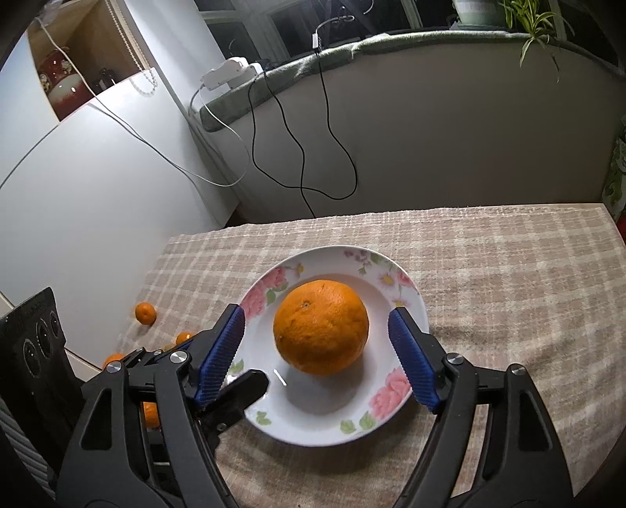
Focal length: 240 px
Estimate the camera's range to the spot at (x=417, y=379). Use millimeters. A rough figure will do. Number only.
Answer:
75
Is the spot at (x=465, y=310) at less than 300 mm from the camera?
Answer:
yep
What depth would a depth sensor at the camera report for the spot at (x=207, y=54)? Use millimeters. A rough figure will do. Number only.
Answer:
550
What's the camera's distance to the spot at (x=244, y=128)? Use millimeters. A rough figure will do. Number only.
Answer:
515
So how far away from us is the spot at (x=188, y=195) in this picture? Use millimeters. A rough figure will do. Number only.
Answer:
560
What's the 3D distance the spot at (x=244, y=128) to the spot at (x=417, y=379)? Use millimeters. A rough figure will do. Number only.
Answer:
590
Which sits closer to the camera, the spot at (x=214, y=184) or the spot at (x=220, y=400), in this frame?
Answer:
spot at (x=220, y=400)
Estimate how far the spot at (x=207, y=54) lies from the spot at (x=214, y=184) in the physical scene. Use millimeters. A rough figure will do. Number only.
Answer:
474
